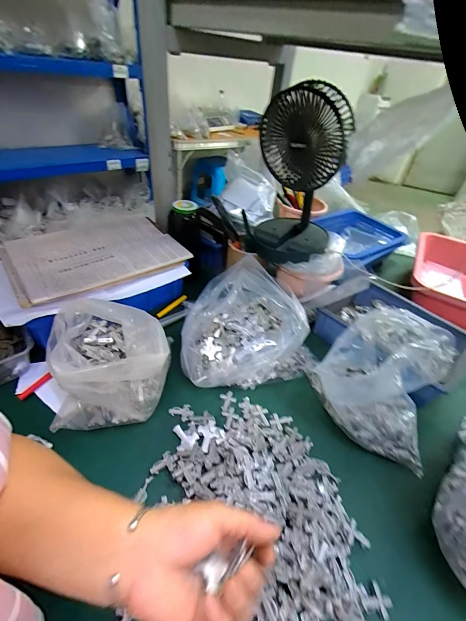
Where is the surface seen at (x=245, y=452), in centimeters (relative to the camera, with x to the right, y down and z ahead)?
(1.5, 17.8, 36.6)

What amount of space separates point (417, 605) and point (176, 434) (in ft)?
1.03

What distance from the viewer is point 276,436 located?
15.89 inches

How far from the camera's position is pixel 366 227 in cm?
82.5

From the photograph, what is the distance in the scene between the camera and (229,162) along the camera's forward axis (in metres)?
0.73

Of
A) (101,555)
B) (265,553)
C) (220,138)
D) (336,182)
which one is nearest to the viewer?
(101,555)

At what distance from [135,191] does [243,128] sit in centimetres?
92.8

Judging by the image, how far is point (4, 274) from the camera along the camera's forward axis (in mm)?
469

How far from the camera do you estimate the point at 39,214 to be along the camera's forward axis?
1914 mm

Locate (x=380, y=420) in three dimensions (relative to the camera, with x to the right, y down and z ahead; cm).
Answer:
(20.3, 15.1, 40.1)

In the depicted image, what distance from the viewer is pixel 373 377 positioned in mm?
322

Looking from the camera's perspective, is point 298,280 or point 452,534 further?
point 298,280

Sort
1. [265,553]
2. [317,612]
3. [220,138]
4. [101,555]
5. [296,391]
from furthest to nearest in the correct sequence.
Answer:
[220,138] > [296,391] > [317,612] > [265,553] > [101,555]

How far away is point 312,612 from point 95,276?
1.607 ft

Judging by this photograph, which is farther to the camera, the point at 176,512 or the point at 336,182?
the point at 336,182

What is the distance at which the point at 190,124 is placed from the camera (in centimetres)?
180.8

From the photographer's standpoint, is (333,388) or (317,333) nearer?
(333,388)

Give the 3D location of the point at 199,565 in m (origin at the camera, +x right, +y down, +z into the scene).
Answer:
(-0.026, 0.196, 0.224)

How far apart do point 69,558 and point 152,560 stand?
0.06m

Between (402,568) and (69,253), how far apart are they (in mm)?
648

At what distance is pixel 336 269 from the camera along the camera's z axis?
591 mm

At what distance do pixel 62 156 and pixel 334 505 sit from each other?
87.51 inches

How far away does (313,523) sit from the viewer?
0.32m
